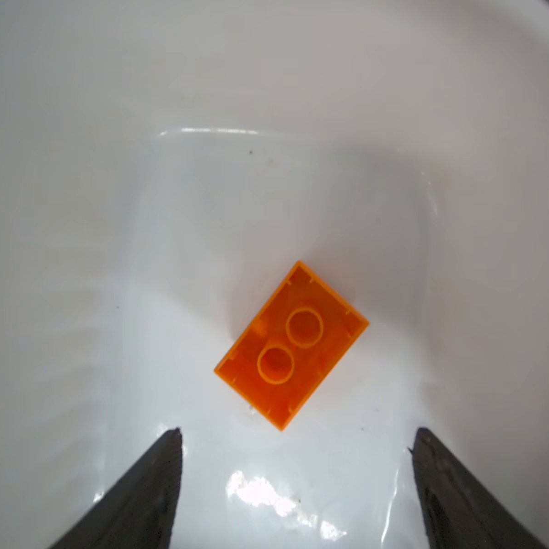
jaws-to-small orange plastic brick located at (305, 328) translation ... Right 0 cm, up 2 cm and forward 3 cm.
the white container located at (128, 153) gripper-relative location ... Left 7 cm, up 7 cm and forward 7 cm.
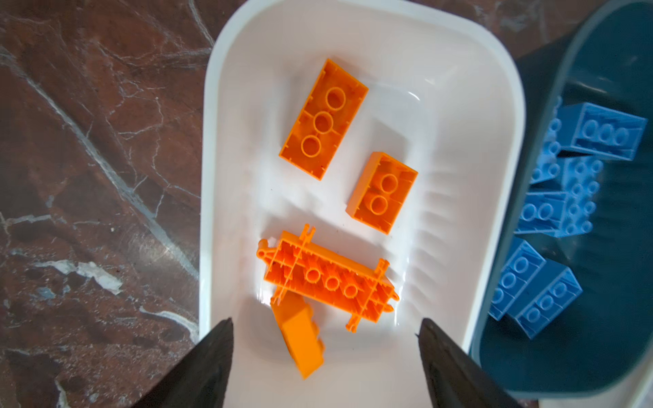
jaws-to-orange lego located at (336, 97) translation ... Right 1 cm, up 8 cm and forward 10 cm.
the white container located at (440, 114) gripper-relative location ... Right 9 cm, up 7 cm and forward 12 cm.
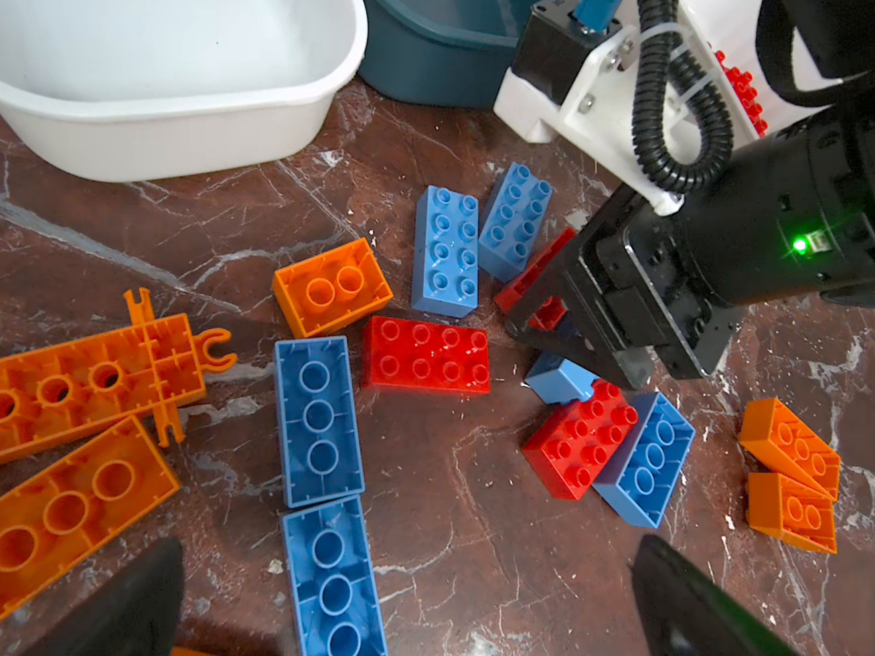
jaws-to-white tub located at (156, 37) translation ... Left 13 cm, up 10 cm and forward 21 cm.
